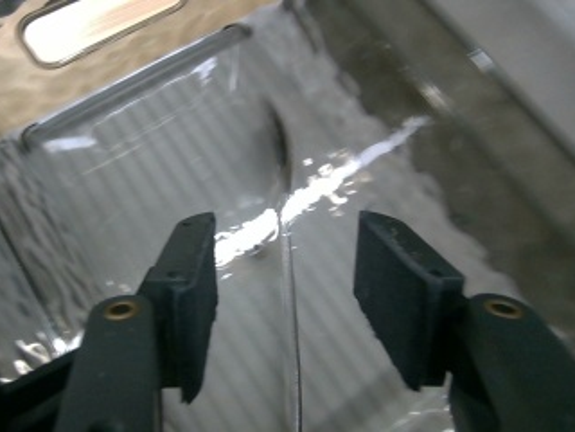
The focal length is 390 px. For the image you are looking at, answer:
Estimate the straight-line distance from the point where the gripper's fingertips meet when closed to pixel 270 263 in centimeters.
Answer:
8.6

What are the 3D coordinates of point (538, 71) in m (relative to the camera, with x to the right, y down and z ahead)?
(0.158, -0.091, 0.258)

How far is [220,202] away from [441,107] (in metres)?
0.144

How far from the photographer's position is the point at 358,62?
0.242 metres

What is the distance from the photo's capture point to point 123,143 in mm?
209

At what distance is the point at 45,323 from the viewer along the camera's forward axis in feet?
0.571

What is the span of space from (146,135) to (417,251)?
0.174m

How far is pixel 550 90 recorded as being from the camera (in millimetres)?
254

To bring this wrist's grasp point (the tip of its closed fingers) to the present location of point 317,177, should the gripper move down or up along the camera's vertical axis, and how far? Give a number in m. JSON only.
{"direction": "up", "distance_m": 0.029}

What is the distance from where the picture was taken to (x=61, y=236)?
0.189m

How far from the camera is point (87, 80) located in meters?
0.206

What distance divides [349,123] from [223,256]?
0.105 metres

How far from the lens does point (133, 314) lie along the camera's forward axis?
6.5 cm

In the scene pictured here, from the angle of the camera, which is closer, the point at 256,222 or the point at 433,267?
the point at 433,267

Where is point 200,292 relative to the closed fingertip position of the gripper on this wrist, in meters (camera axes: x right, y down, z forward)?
(-0.018, 0.008, -0.036)

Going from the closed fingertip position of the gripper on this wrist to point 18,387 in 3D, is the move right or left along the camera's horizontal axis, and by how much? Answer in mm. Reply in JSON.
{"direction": "left", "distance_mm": 43}

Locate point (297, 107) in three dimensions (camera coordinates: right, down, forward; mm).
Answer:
(5, -63, 228)

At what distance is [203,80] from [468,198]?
16.4 cm

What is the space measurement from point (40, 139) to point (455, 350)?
0.726 ft

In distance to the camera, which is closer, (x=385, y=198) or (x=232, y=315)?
(x=232, y=315)

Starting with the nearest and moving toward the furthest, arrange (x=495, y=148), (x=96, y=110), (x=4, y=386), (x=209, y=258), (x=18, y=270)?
(x=4, y=386) < (x=209, y=258) < (x=18, y=270) < (x=96, y=110) < (x=495, y=148)

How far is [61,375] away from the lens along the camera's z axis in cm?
6.4

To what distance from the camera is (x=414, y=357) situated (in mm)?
79

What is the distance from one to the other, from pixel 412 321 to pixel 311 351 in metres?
0.119

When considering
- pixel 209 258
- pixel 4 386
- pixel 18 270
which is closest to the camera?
pixel 4 386

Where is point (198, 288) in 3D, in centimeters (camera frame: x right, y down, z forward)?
(-1.8, 1.4, 7.6)

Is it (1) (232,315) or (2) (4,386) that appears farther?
(1) (232,315)
